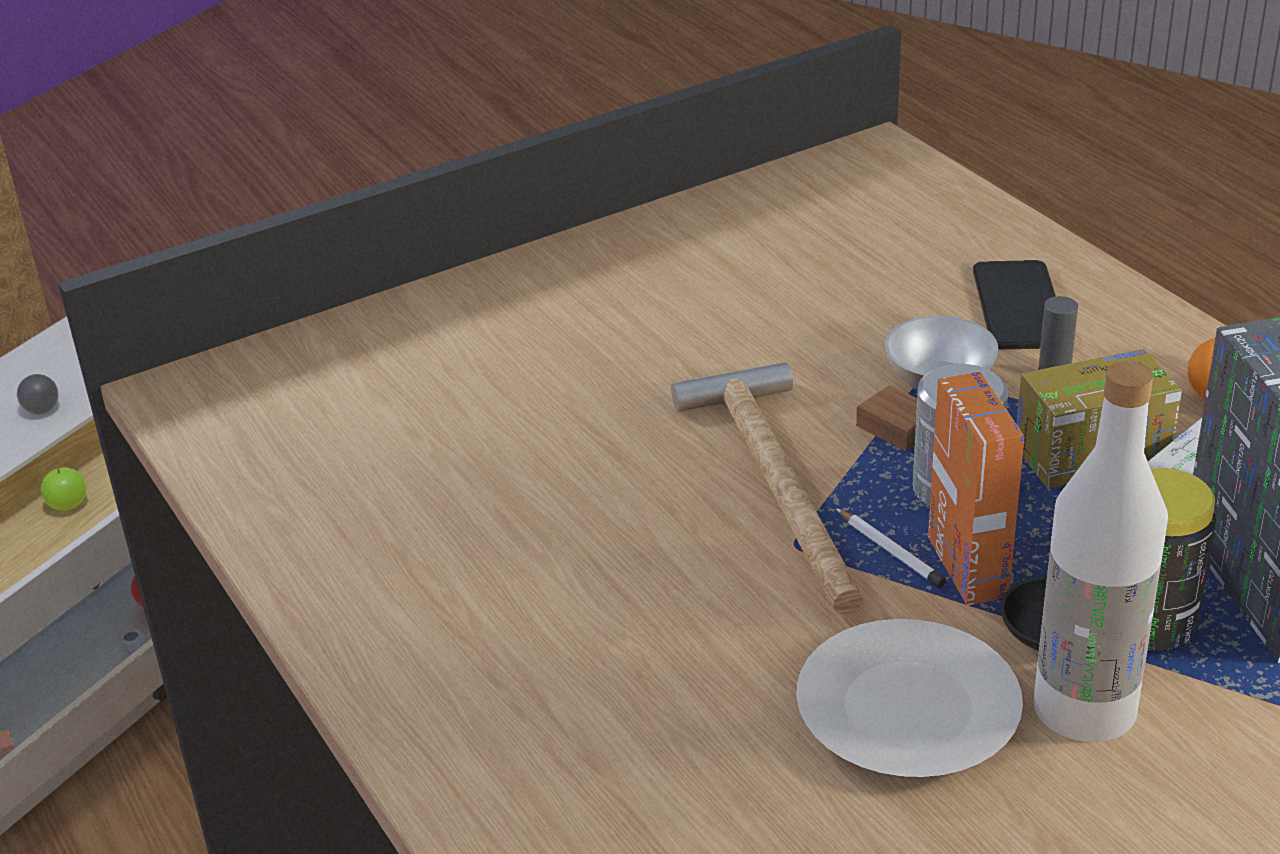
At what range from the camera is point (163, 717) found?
2.786 m

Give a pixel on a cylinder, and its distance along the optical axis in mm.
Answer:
[1058,332], 1706 mm

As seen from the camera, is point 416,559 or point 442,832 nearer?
point 442,832

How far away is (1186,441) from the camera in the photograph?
1599mm

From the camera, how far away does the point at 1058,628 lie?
4.364 feet

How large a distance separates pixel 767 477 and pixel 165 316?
0.616 meters

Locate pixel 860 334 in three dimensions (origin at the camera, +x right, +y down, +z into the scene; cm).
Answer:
(21.4, -9.0, 182.2)

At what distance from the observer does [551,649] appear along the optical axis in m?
1.477

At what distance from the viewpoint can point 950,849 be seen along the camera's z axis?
1296mm

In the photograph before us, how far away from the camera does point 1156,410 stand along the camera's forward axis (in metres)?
1.596

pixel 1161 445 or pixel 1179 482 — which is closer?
pixel 1179 482

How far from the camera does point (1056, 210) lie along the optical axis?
3884 mm

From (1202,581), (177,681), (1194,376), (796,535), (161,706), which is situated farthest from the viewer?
(161,706)

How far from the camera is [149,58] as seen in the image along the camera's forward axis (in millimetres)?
4687

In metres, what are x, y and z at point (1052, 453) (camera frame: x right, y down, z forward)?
(0.350, 0.023, 1.591)

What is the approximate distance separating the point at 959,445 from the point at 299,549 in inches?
22.13

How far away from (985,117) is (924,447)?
2815 mm

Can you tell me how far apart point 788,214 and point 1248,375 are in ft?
2.324

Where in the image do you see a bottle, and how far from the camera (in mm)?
(1103, 574), 1279 mm
